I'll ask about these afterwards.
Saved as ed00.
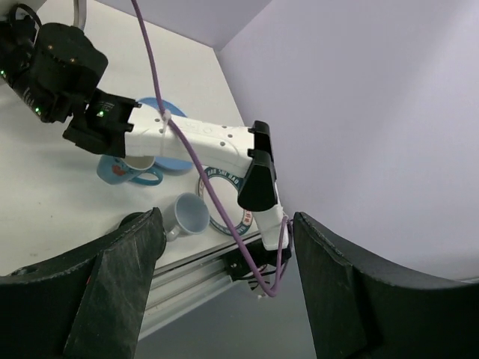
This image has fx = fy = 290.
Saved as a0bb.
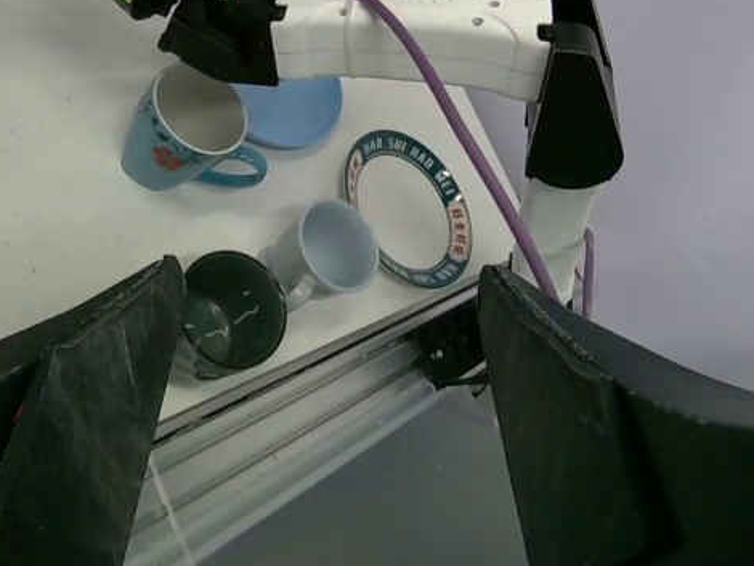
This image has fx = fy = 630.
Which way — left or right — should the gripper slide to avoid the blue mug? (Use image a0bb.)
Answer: right
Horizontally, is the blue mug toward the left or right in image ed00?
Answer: left
